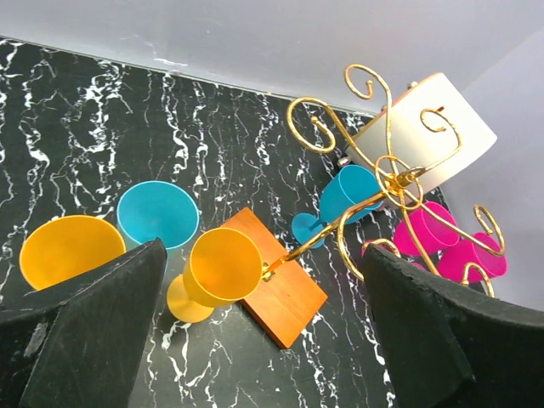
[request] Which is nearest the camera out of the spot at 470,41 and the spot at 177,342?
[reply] The spot at 177,342.
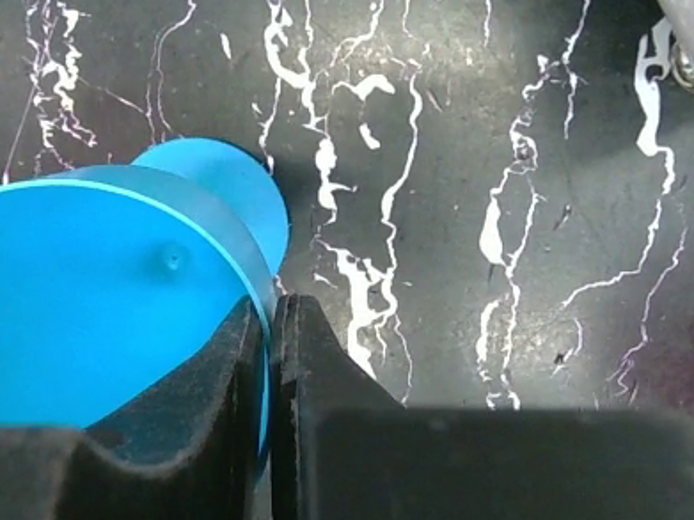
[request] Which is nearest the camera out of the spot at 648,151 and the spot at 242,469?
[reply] The spot at 242,469.
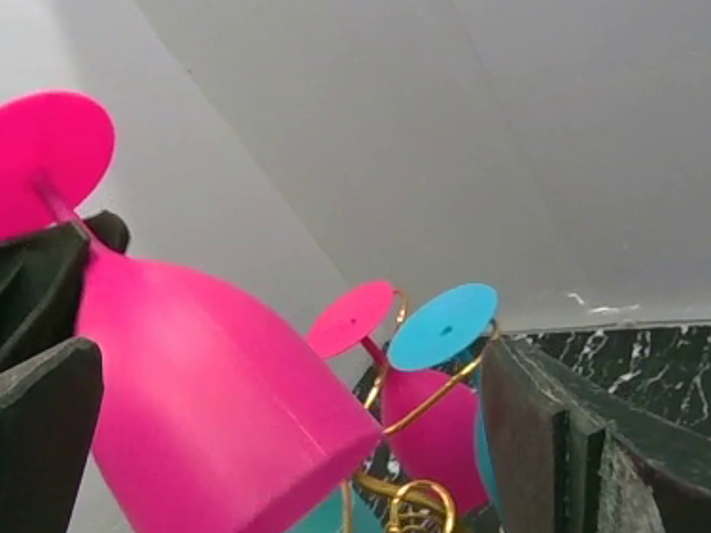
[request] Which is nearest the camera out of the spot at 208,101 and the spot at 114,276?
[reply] The spot at 114,276.
